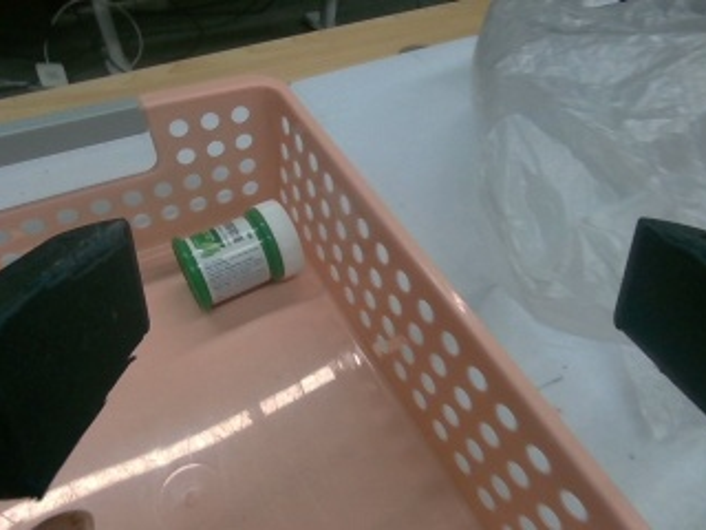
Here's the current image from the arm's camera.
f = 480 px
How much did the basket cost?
Can't tell from the photo.
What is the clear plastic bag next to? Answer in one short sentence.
The clear plastic bag is next to the pink basket.
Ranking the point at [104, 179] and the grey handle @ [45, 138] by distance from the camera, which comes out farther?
The point at [104, 179].
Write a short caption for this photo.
Green and white container in a pink basket
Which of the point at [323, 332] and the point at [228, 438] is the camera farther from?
The point at [323, 332].
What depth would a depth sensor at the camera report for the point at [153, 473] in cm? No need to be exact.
20 cm.
